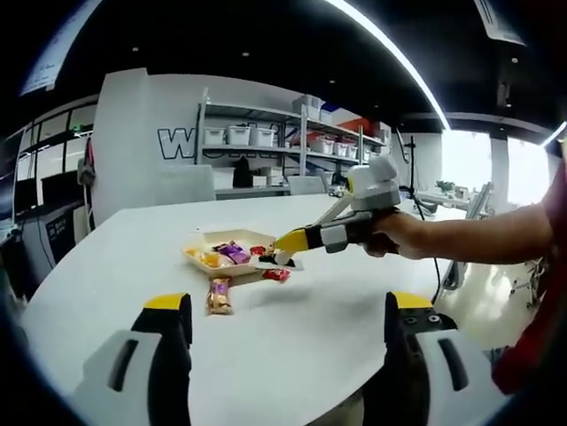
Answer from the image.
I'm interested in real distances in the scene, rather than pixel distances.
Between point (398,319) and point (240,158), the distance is 300.6 cm.
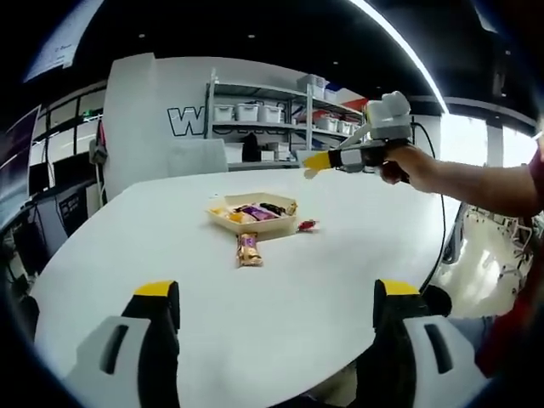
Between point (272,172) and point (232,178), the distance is 31.1 cm.
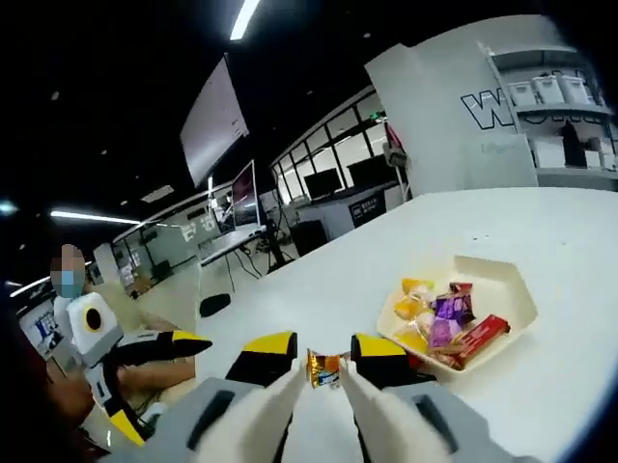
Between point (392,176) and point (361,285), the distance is 282.2 cm.
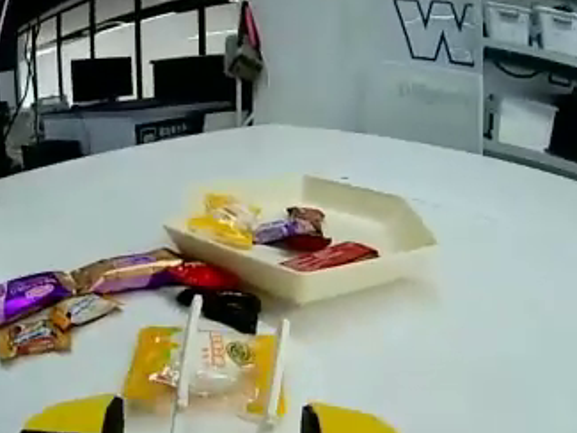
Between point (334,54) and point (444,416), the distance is 269.0 cm.
